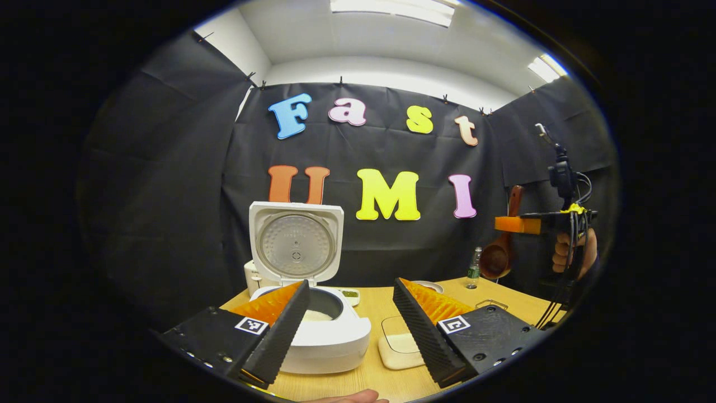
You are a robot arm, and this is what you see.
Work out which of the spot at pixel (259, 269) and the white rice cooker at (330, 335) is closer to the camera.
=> The white rice cooker at (330, 335).
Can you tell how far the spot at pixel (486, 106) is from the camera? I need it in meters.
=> Approximately 1.043 meters.
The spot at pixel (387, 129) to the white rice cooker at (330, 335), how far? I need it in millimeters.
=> Approximately 1048 millimeters.
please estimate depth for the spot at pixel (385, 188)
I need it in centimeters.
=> Approximately 91.2 centimeters.
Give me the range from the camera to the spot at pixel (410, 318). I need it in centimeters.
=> Approximately 9.7 centimeters.
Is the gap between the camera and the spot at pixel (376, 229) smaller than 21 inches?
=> No.
